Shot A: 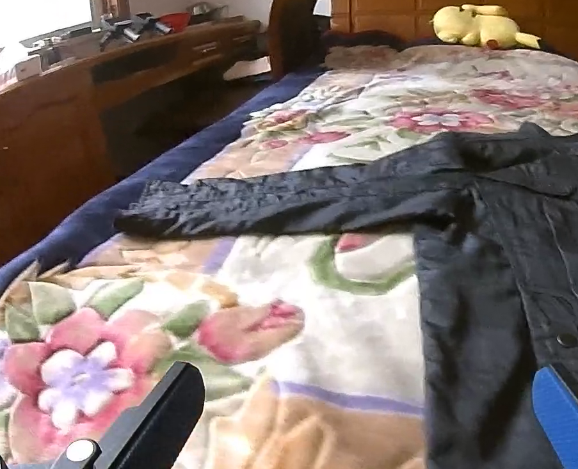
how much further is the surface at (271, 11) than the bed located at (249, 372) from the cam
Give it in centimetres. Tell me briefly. Something like 79.2 cm.
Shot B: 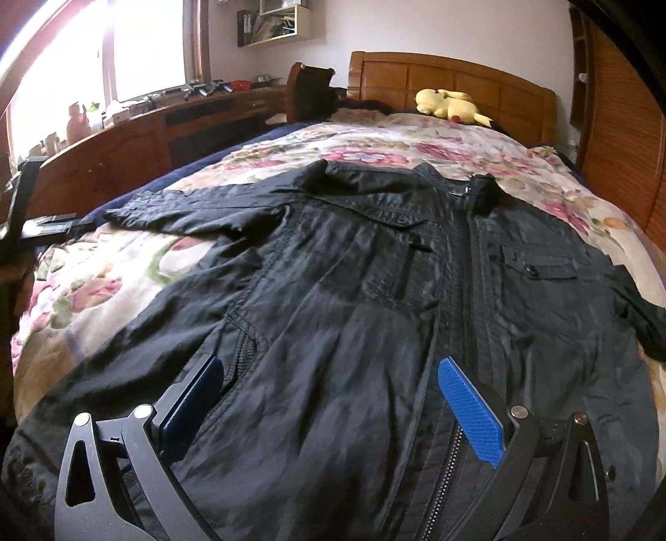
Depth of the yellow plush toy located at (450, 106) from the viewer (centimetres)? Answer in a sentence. The yellow plush toy located at (450, 106) sits about 112.1 cm away.
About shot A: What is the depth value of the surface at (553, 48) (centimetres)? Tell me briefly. Looks like 122.2 cm.
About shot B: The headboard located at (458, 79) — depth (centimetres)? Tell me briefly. Roughly 113.5 cm from the viewpoint.
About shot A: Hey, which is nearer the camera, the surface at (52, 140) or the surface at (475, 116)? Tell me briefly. Looks like the surface at (475, 116).
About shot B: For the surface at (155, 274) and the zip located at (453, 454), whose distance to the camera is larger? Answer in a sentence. The surface at (155, 274) is the more distant one.
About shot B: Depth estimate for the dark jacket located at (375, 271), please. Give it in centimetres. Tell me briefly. Roughly 23.6 cm from the viewpoint.
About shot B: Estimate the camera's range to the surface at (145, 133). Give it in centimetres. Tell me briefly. 75.9 cm from the camera.
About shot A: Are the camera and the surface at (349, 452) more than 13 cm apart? yes
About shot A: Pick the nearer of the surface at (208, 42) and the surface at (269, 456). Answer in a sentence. That would be the surface at (269, 456).
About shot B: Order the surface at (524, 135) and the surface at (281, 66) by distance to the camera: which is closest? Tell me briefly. Closer: the surface at (524, 135)
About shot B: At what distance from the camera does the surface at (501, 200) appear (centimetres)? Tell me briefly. Close to 34.9 cm.
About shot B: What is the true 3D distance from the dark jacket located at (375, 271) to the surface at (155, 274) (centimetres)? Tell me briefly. Estimated: 23.9 cm.
